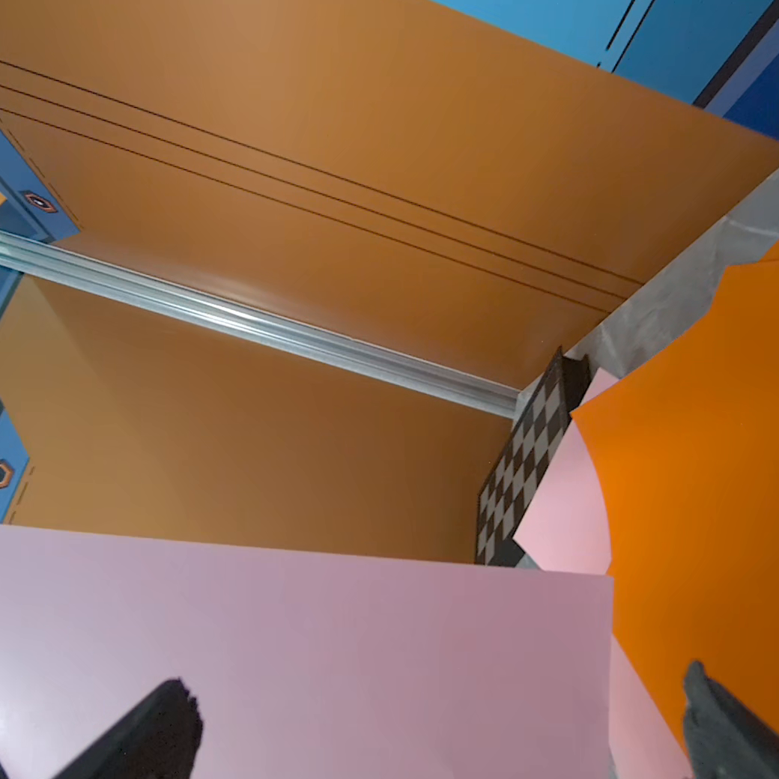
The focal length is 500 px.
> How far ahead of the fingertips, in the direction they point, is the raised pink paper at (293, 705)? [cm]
3.8 centimeters
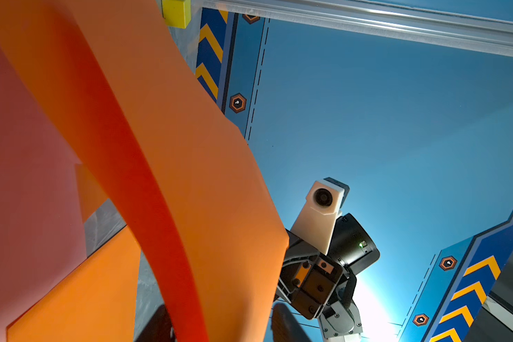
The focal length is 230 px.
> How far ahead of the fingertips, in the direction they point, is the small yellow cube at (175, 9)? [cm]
29.8 centimeters
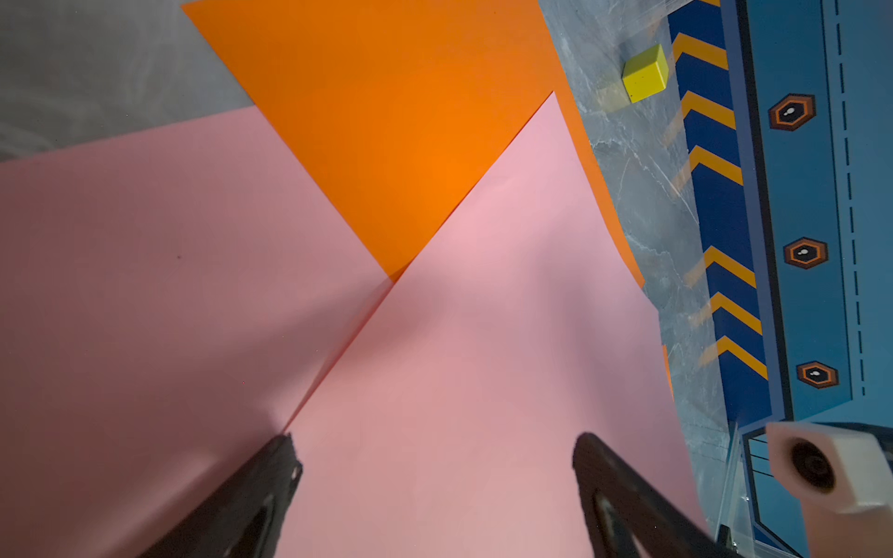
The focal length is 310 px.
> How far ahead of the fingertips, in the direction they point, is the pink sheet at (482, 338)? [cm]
6.6 centimeters
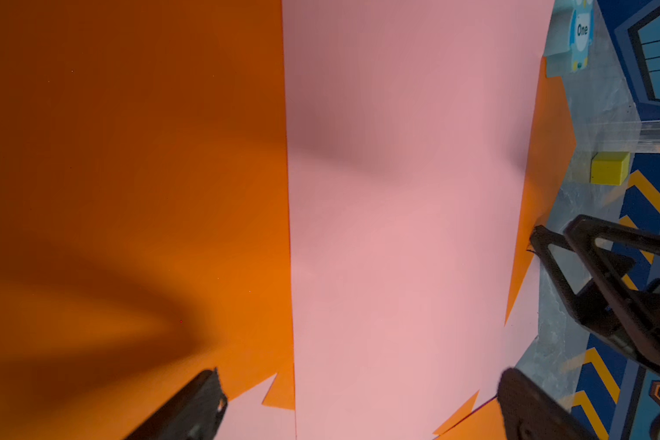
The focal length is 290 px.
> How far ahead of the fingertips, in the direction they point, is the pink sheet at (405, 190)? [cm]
8.3 centimeters
